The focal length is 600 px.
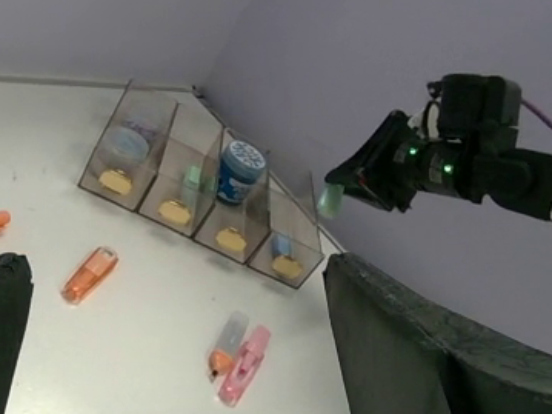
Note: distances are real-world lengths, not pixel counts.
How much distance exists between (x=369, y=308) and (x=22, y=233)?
558 mm

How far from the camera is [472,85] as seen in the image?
1.980 ft

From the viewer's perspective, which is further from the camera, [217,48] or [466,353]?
[217,48]

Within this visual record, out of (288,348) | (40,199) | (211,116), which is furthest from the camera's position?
(211,116)

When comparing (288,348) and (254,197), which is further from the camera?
(254,197)

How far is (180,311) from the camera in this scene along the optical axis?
0.65 metres

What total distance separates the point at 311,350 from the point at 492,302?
303 mm

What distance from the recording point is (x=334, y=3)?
0.97 m

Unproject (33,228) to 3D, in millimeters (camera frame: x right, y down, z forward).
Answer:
(-257, 23, 611)

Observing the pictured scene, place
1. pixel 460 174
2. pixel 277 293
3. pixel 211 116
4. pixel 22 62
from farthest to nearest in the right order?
pixel 211 116
pixel 22 62
pixel 277 293
pixel 460 174

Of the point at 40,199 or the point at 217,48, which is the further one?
the point at 217,48

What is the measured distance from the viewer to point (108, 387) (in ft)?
1.71

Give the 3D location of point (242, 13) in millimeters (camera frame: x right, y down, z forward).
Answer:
(-62, -349, 1079)

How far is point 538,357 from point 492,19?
32.79 inches

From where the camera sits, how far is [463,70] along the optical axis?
862 millimetres

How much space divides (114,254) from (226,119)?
0.55 metres

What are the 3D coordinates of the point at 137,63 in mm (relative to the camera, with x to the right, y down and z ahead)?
(-234, -242, 995)

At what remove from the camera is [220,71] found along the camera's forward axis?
3.718 feet

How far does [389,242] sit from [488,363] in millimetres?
895

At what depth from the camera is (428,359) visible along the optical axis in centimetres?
8.7

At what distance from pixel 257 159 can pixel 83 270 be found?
339mm

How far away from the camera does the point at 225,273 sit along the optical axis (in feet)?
2.44

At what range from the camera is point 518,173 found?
1.822ft
